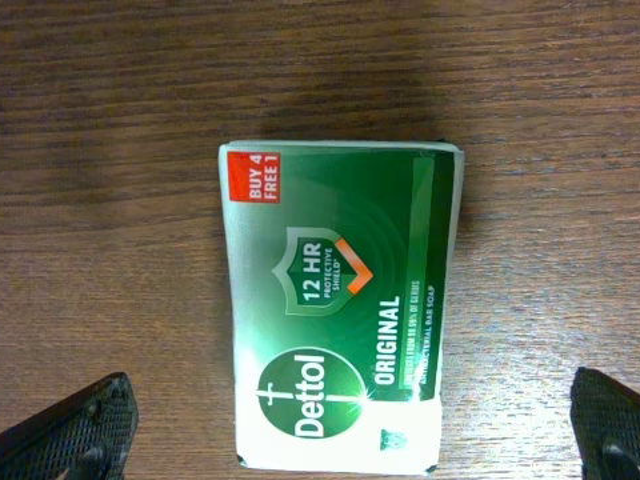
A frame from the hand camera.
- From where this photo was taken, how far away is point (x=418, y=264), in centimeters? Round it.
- About 10 cm.
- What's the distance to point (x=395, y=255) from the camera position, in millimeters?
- About 98 mm from the camera.
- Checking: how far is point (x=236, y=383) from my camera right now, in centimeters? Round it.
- 11 cm from the camera.
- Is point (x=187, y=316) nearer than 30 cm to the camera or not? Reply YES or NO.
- YES.
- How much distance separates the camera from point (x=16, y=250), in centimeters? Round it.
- 14 cm, roughly.
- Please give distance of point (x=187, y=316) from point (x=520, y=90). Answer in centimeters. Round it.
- ~12 cm
